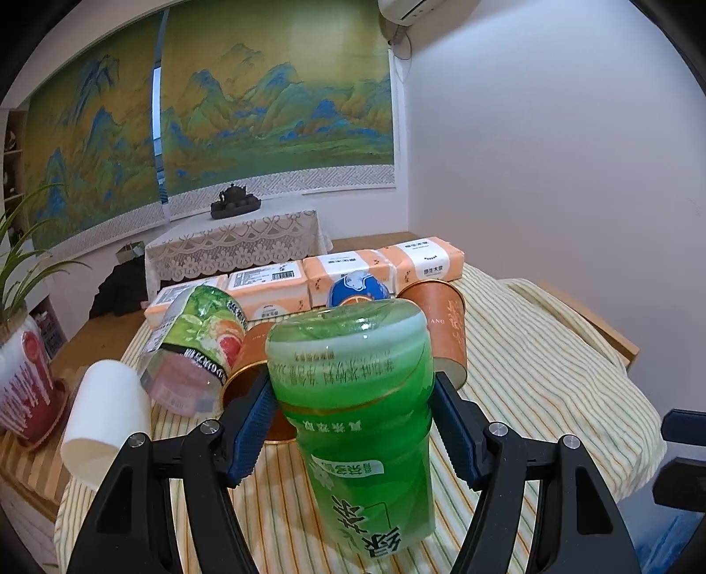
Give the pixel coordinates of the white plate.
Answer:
I can't spot any white plate.
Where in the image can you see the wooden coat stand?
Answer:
I don't see a wooden coat stand.
Find the distance between the striped tablecloth at [529, 379] and the camera. Answer in centimeters.
Answer:
20.8 cm.
